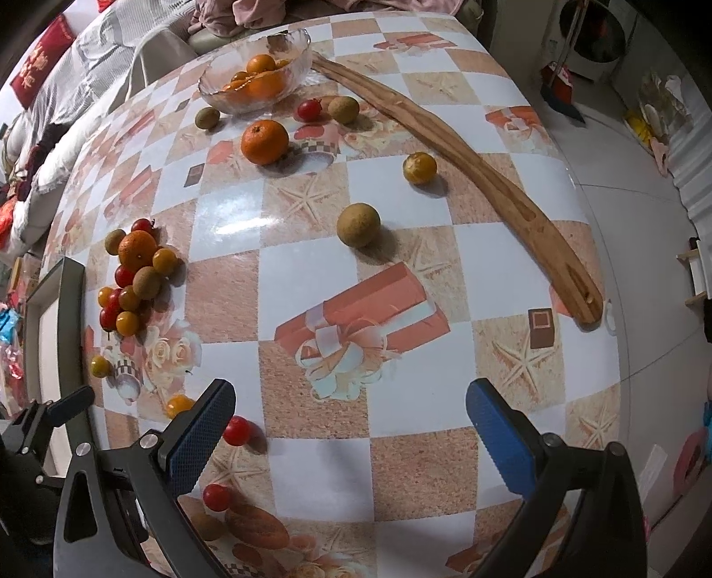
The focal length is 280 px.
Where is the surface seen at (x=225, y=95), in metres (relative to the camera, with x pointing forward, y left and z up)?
(0.180, 0.114, 0.175)

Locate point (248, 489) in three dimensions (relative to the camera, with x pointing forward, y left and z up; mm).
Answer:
(141, 73, -137)

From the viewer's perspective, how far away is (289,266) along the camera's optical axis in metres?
0.177

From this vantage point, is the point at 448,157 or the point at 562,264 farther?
the point at 448,157

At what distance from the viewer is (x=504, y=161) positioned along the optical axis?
17.8 centimetres

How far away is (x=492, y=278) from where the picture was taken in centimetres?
15.9

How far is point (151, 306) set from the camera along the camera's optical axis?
0.185 metres

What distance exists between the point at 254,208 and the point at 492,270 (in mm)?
173

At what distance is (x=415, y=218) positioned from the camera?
175mm

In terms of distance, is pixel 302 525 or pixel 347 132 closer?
pixel 302 525

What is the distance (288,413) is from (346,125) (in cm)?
22.4

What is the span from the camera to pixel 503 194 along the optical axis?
6.33 inches

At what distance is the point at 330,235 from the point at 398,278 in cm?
5.3

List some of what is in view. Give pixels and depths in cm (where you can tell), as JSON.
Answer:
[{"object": "red tomato", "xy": [308, 109], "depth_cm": 19.8}, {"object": "small orange-yellow fruit", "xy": [420, 167], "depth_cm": 16.5}, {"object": "grey tray", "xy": [73, 312]}, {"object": "glass bowl", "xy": [294, 66]}, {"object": "round brown fruit", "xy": [359, 224], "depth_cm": 15.5}, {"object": "lone orange", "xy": [265, 142], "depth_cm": 17.7}]

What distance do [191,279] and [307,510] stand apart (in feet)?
0.613

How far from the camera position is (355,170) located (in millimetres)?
190

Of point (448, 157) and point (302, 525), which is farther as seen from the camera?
point (448, 157)

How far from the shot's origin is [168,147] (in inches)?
9.30
